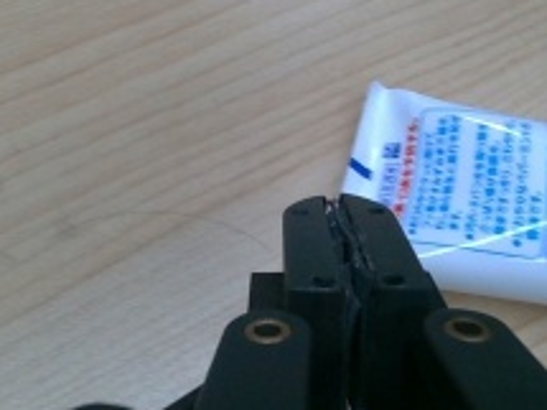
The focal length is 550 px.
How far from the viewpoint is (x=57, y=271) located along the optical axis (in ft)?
0.466

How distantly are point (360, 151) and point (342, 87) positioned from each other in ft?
0.097

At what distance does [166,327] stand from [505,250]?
0.270ft

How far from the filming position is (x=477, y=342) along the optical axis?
69 millimetres

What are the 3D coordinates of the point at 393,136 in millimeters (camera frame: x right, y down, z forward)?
(33, -19, 154)

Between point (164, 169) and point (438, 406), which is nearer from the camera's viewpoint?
point (438, 406)

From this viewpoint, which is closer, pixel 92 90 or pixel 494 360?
pixel 494 360

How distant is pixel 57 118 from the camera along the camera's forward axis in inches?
6.46

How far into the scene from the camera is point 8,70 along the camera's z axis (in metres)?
0.172

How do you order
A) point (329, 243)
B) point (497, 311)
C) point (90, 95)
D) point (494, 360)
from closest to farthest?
point (494, 360) → point (329, 243) → point (497, 311) → point (90, 95)

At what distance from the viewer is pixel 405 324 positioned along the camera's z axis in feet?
0.251

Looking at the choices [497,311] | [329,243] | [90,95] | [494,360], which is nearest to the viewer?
[494,360]

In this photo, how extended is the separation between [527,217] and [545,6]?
0.101m

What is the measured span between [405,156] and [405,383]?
8.3 centimetres

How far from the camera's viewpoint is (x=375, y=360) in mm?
77

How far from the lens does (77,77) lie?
0.171m

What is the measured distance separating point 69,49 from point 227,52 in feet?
0.165

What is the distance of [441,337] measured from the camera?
7.0 cm

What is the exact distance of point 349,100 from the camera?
169 mm

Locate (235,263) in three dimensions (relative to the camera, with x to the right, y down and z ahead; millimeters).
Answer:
(-10, 15, 144)

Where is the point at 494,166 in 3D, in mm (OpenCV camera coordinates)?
(55, -9, 136)
